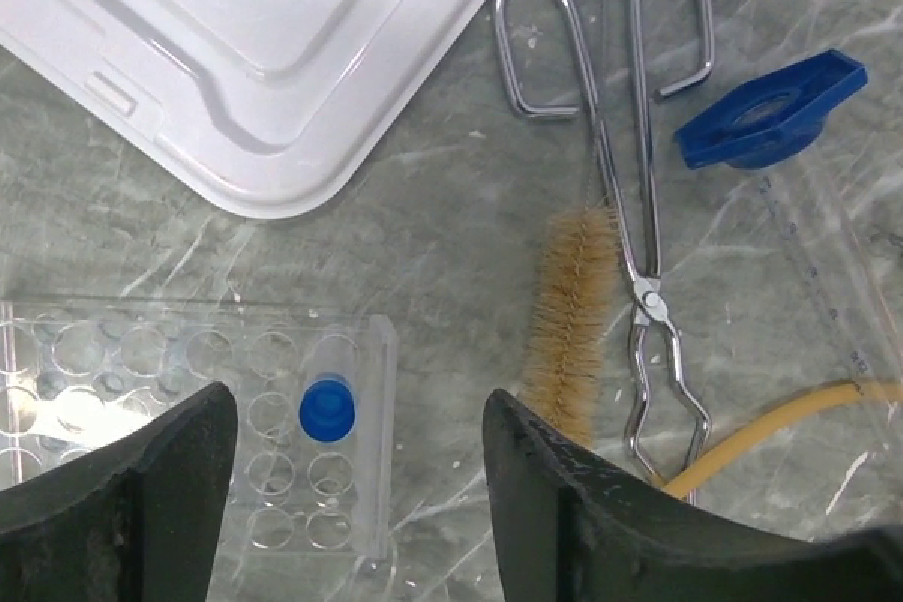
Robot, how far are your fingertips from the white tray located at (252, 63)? Something like 4.5 inches.
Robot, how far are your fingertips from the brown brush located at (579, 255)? Something like 4.2 inches.
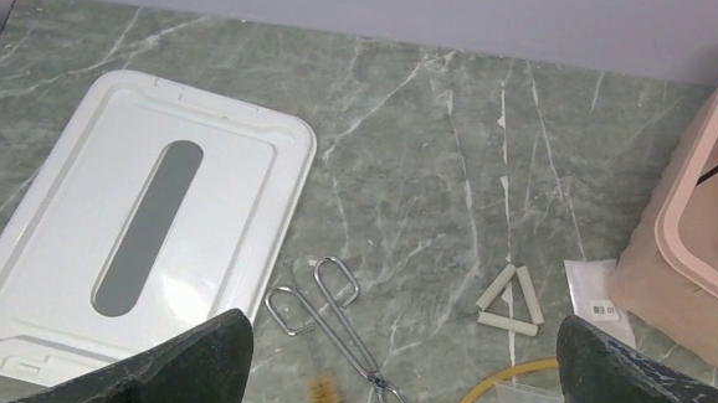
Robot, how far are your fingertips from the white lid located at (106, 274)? Something like 15.1 inches.
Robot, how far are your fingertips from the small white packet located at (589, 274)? Something like 16.1 inches.
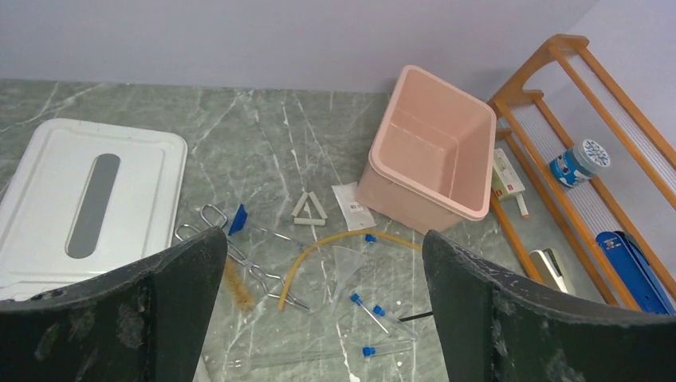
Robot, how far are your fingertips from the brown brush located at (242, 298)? Something like 15.4 inches.
